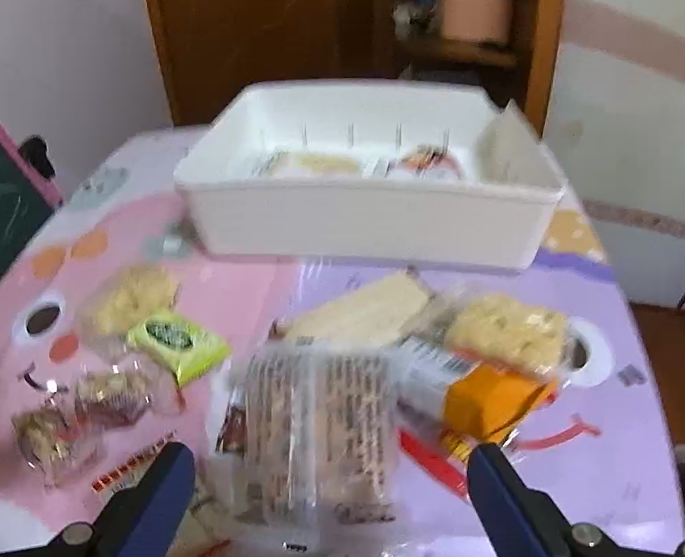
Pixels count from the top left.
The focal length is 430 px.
[INFO] distance camera to the spot at pixel <340, 24> (meters): 1.344
[INFO] greater camera distance (the spot at pixel <353, 440>, the spot at pixel <485, 205>): spot at pixel <485, 205>
[INFO] closest between the spot at pixel <139, 328> and the spot at pixel <247, 295>: spot at pixel <139, 328>
[INFO] dist the spot at pixel <412, 235> to the spot at pixel <485, 205> (meters): 0.063
[INFO] measured depth of the spot at pixel <412, 235> (meters): 0.330
